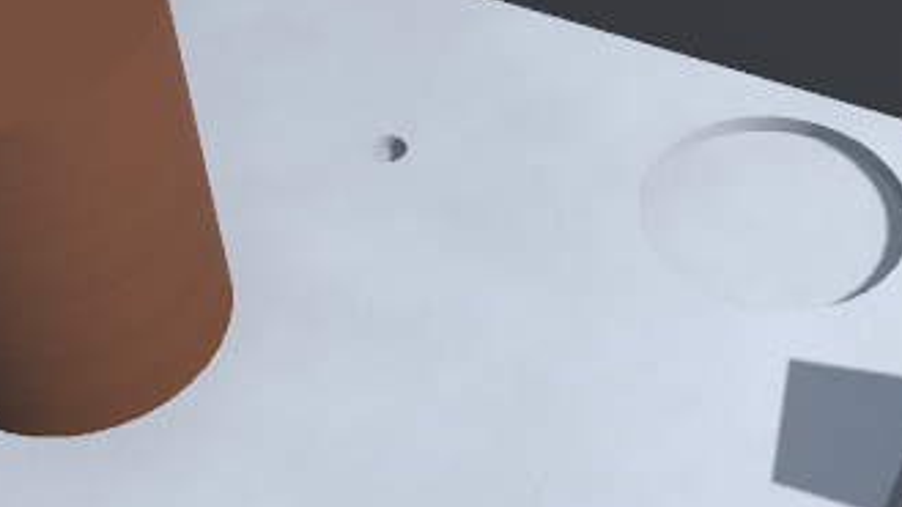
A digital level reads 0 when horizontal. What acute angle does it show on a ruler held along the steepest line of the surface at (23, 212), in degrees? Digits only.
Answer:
90
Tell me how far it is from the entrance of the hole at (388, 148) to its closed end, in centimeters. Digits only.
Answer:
0.3
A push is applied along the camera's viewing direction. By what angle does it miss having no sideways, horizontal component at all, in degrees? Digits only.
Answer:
43
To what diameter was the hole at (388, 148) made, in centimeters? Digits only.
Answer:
0.7
